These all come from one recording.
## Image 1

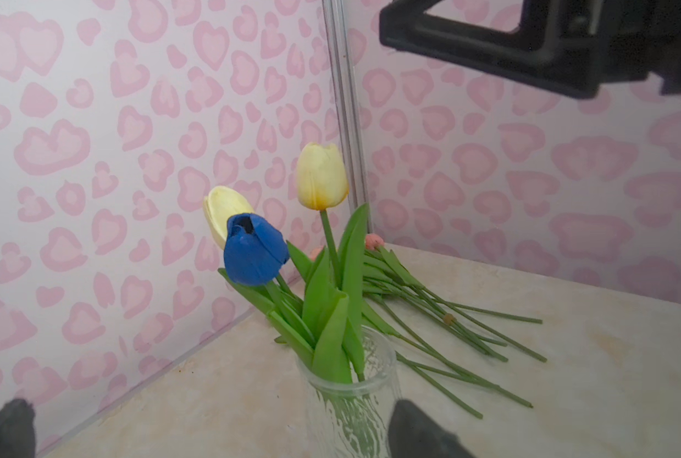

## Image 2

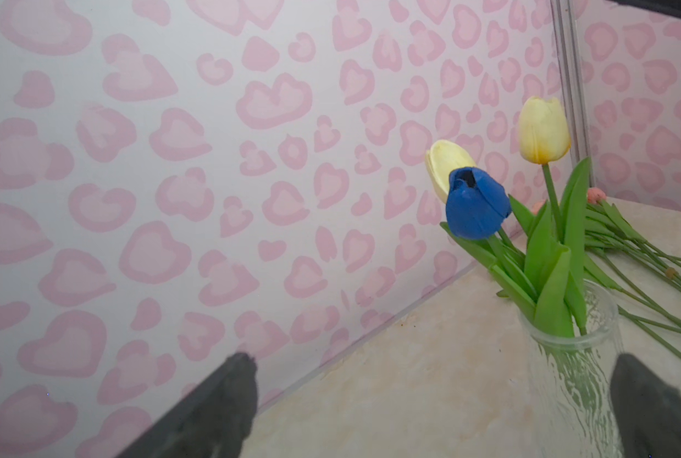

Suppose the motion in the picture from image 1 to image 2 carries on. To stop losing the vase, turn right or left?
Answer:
Right
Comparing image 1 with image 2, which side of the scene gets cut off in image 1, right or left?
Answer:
Left
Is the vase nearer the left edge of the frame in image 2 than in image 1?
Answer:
No
